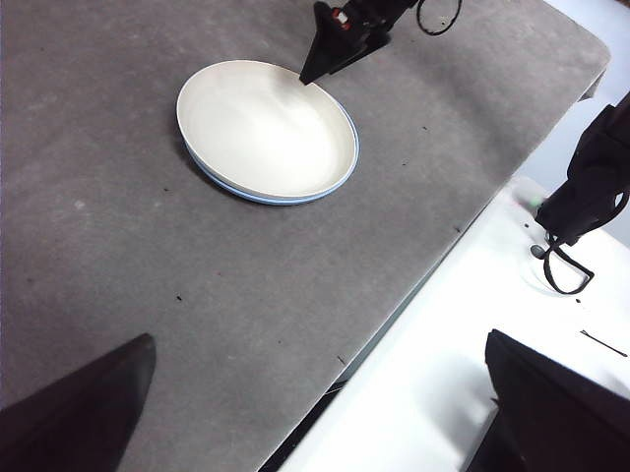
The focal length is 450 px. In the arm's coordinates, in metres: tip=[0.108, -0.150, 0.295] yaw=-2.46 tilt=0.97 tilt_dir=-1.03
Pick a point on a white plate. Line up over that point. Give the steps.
White plate: at (270, 135)
Where the gripper would land: below the image
Offset right in the image ≈ -0.011 m
Offset up in the image ≈ 0.353 m
Image right, in the arm's axes = (cos(yaw), sin(yaw)) = (cos(-2.46), sin(-2.46)) = (-0.777, -0.630)
Image up, in the arm's axes = (-sin(yaw), cos(yaw)) = (0.630, -0.777)
Move = offset right · image right + offset up · image up = -0.011 · (-0.777, -0.630) + 0.353 · (0.630, -0.777) = (0.231, -0.267) m
New position = tip + move = (0.108, -0.150) + (0.231, -0.267) = (0.339, -0.417) m
Distance to move = √(0.231² + (-0.267)²) = 0.353 m
Lined up already (within 0.02 m)? 0.353 ≥ 0.02, so no
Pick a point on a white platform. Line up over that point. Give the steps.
White platform: at (411, 412)
Where the gripper would land: below the image
Offset right in the image ≈ 0.137 m
Offset up in the image ≈ 0.053 m
Image right, in the arm's axes = (cos(yaw), sin(yaw)) = (cos(-2.46), sin(-2.46)) = (-0.777, -0.630)
Image up, in the arm's axes = (-sin(yaw), cos(yaw)) = (0.630, -0.777)
Move = offset right · image right + offset up · image up = 0.137 · (-0.777, -0.630) + 0.053 · (0.630, -0.777) = (-0.073, -0.127) m
New position = tip + move = (0.108, -0.150) + (-0.073, -0.127) = (0.035, -0.277) m
Distance to move = √((-0.073)² + (-0.127)²) = 0.146 m
Lined up already (within 0.02 m)? 0.146 ≥ 0.02, so no
